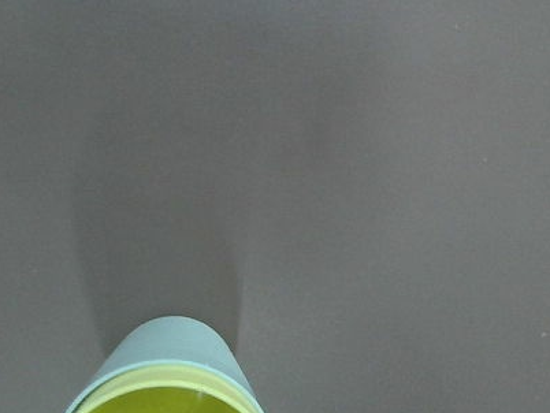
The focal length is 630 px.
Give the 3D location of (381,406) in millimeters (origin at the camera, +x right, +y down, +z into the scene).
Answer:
(51, 98, 320)

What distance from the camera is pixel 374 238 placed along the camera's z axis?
30.8cm

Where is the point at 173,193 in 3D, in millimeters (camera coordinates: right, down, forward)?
(-47, -6, 292)

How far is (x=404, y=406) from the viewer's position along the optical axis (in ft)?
1.05

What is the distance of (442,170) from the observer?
30.8 cm

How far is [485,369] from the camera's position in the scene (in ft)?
1.07

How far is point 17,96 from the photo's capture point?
0.907 feet

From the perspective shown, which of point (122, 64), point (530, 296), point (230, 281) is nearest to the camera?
point (122, 64)

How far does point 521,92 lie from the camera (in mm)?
309

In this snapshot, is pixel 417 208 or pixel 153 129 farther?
pixel 417 208

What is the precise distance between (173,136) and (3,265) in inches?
3.86

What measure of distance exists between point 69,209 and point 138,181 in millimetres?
35

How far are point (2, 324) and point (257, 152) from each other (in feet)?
0.47

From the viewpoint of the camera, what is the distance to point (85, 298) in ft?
0.96

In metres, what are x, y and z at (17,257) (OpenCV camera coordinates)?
(-0.119, 0.024, 0.286)

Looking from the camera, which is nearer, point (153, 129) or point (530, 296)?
point (153, 129)

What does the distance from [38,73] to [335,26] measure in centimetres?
13.8

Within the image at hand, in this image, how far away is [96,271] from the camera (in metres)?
0.29

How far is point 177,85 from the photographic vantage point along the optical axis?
11.25 inches

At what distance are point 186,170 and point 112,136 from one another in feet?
0.12

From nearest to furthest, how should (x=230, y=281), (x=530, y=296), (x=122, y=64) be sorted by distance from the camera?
(x=122, y=64) → (x=230, y=281) → (x=530, y=296)

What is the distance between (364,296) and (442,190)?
63mm
